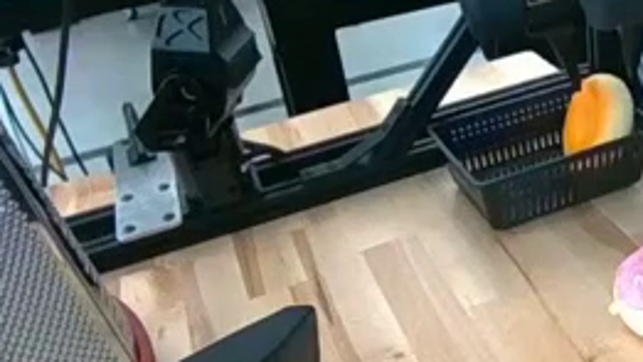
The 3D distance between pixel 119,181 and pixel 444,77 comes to 28.9 cm.
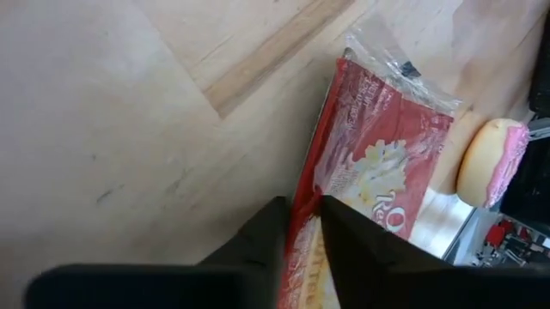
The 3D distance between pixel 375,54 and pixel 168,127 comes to 7.8 cm.
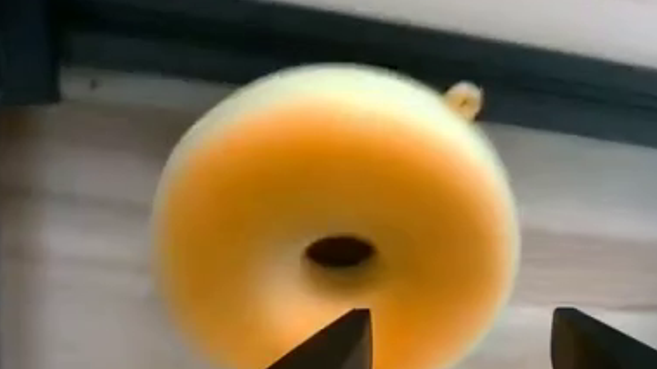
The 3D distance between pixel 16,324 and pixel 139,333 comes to 2.9 cm.
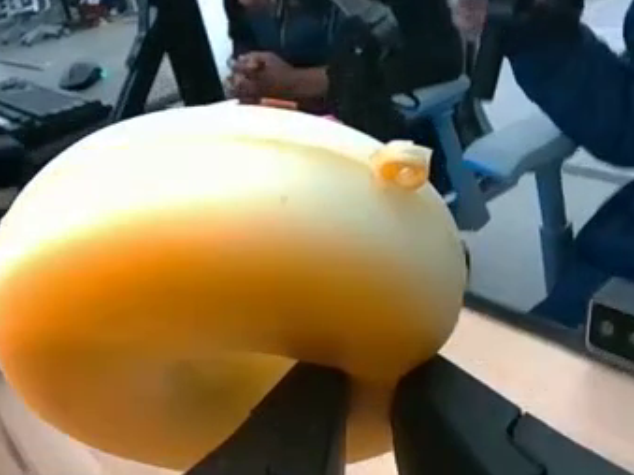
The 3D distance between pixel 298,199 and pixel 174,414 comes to 4.6 cm.
